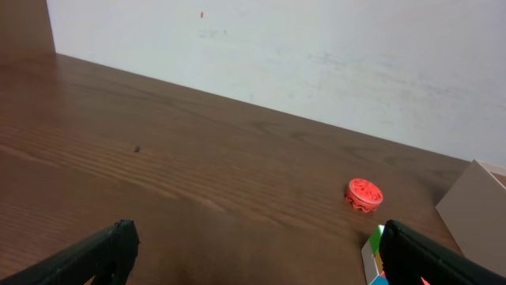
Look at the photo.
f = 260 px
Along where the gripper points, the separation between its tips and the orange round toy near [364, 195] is 234 millimeters.
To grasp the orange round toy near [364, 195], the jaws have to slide right.
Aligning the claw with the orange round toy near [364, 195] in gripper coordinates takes 162 millimeters to the right and 162 millimeters down.
